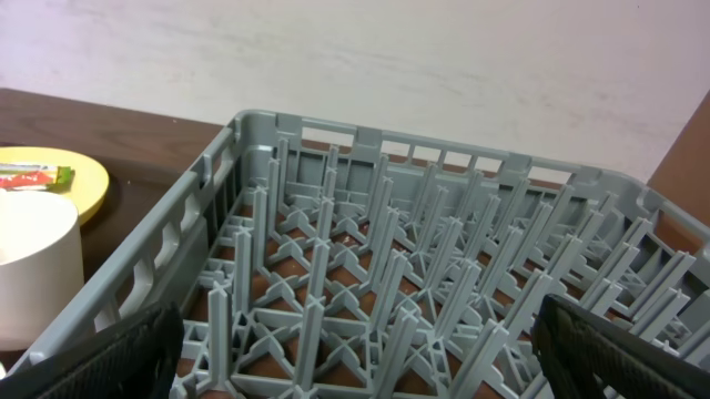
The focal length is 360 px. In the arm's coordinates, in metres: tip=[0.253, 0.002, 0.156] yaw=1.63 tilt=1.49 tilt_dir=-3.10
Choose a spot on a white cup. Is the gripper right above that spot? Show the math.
White cup: pixel (32, 276)
Spot straight below the gripper: below the image
Gap right in the image: about -0.174 m
Gap up in the image: about 0.092 m
Image right, in the arm's axes = (cos(yaw), sin(yaw)) = (cos(1.63), sin(1.63)) = (-0.059, 0.998)
Image up, in the arm's axes = (-sin(yaw), cos(yaw)) = (-0.998, -0.059)
Move = gap right * image right + gap up * image up = -0.174 * (-0.059, 0.998) + 0.092 * (-0.998, -0.059) = (-0.082, -0.179) m
New position = tip + move = (0.253, 0.002) + (-0.082, -0.179) = (0.171, -0.177) m
Length of the move = sqrt((-0.082)^2 + (-0.179)^2) = 0.197 m
Lined up (within 0.02 m)? 0.197 >= 0.02, so no
